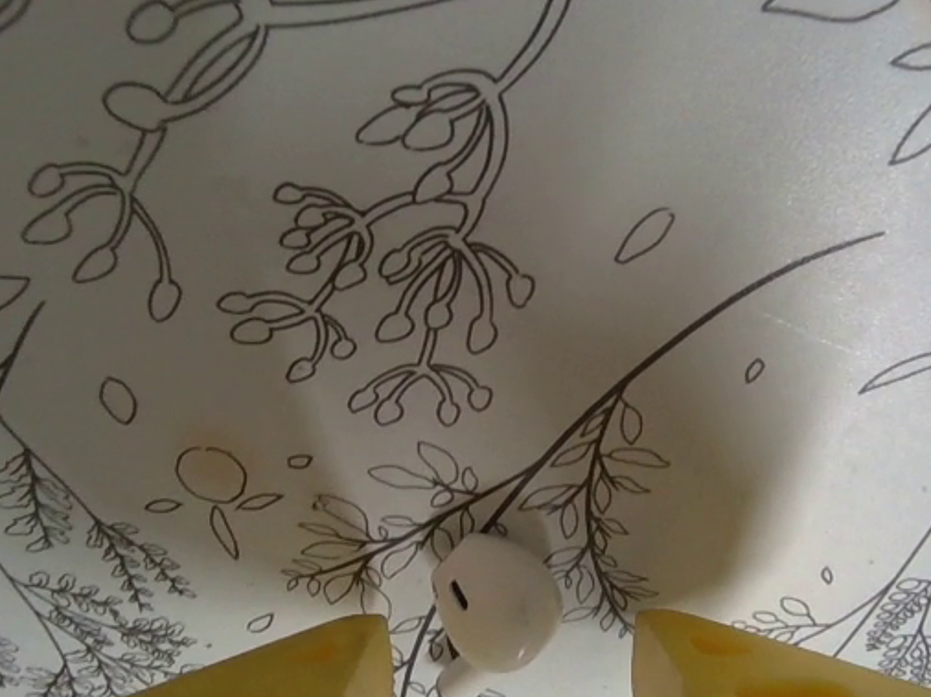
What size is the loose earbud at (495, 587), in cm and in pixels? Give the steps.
Physical size ≈ 1.7 cm
Opposite edges: (492, 534), (502, 671)
Size in the image = sqrt((502 - 492)^2 + (671 - 534)^2) = 137 px
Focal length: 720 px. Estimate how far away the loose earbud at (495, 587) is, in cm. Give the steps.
Distance = focal length * physical size / size in the image = 720 * 1.7 / 137 = 8.9 cm
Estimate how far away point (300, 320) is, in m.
0.076
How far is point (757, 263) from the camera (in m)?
0.069
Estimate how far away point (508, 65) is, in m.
0.061
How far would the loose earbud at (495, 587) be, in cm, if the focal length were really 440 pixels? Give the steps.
Distance = focal length * physical size / size in the image = 440 * 1.7 / 137 = 5.5 cm
